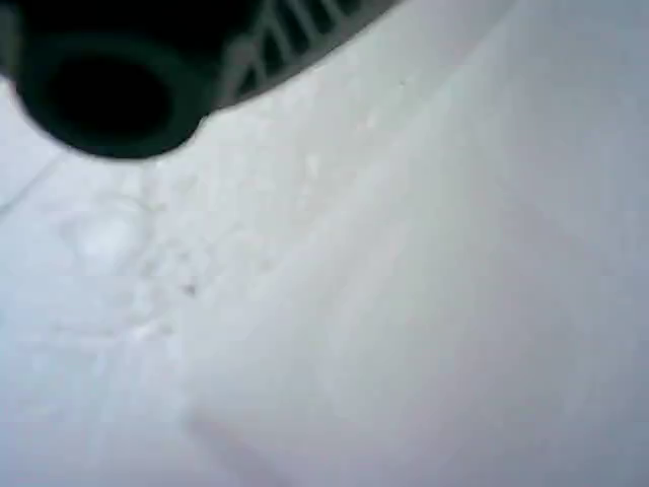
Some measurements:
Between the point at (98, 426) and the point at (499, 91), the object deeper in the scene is the point at (98, 426).
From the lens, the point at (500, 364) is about 24.9 cm away.
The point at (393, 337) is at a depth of 24.4 cm.
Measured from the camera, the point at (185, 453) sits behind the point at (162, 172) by 3.8 cm.
